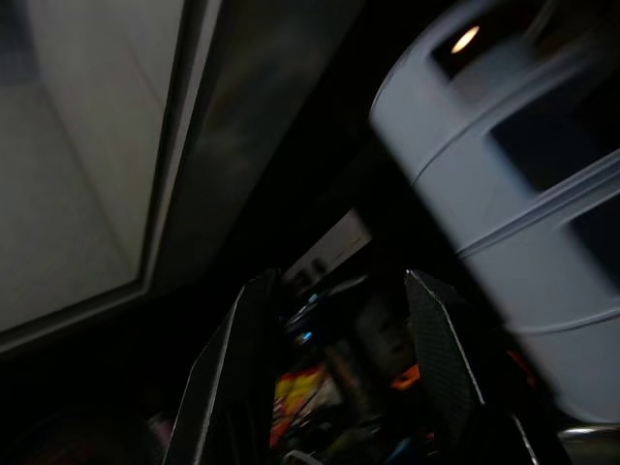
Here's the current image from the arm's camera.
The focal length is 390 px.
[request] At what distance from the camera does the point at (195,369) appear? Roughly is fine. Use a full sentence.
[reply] The z-distance from the camera to the point at (195,369) is 71 mm.
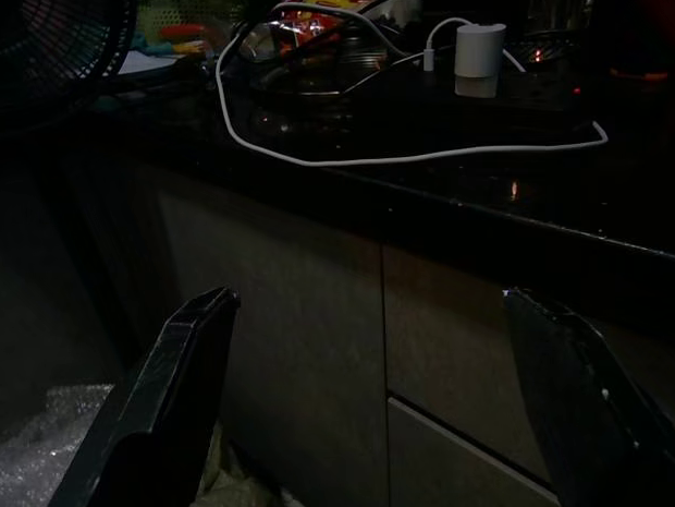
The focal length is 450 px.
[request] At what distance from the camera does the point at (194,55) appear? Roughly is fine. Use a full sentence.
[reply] The z-distance from the camera to the point at (194,55) is 760 mm.
